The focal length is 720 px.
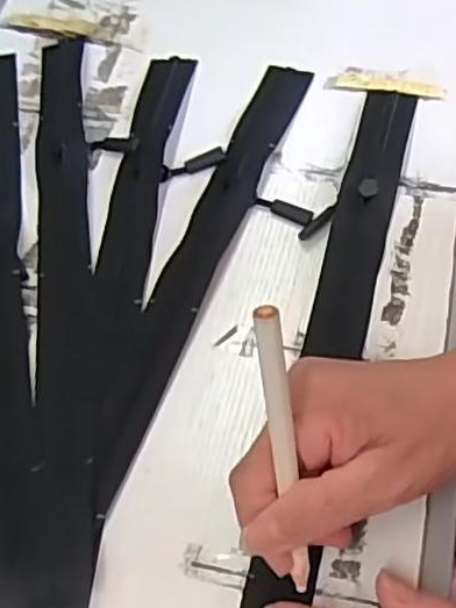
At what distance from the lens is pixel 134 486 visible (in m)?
0.34

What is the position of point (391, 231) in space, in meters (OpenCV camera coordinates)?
(0.090, -0.038, 0.395)

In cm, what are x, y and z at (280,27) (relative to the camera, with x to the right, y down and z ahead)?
(5.0, -24.4, 67.7)

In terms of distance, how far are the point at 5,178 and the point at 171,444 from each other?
198 mm

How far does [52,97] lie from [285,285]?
200 mm

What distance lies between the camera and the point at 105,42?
0.50 metres

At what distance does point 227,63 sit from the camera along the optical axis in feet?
2.36

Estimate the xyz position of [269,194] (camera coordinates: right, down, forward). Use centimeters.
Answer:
(2.4, -6.0, 41.4)

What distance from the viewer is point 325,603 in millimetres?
301

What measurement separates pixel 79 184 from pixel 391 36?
371mm

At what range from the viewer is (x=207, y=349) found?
37.2cm

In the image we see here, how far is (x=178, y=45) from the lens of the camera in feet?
2.31

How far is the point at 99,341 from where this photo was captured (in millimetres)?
382

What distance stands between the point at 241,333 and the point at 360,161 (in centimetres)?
11.8

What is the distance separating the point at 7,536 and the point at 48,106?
0.871 ft

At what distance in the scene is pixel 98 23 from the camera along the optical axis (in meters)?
0.51

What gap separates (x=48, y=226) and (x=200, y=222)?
0.09 m

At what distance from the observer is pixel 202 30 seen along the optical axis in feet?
2.25
